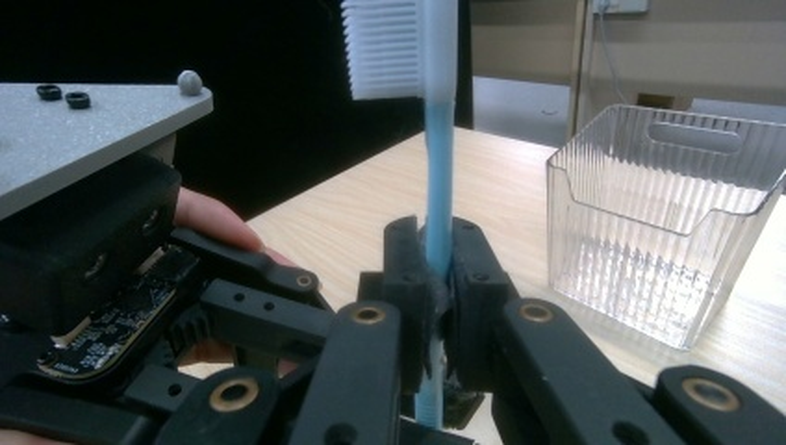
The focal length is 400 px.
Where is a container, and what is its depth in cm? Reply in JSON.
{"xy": [666, 177], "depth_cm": 28.6}
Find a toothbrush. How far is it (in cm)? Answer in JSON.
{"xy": [399, 32], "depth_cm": 7.3}
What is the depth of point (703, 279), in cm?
21.4
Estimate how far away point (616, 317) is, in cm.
27.3
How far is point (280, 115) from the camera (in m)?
0.737
